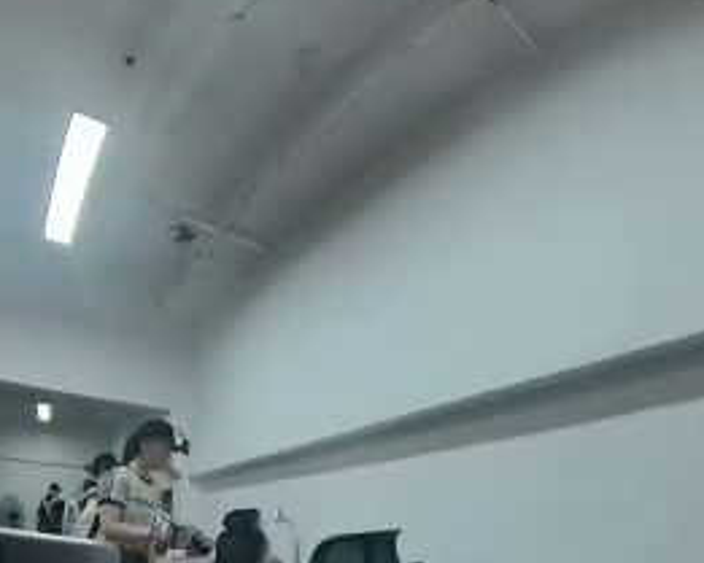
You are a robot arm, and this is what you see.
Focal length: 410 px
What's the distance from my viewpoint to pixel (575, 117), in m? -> 1.534
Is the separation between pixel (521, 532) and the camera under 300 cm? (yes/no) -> Yes
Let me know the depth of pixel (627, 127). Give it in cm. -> 131.9
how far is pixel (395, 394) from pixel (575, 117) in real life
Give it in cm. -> 141.0
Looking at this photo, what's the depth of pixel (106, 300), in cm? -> 404.1
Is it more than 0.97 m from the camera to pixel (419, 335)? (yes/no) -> Yes
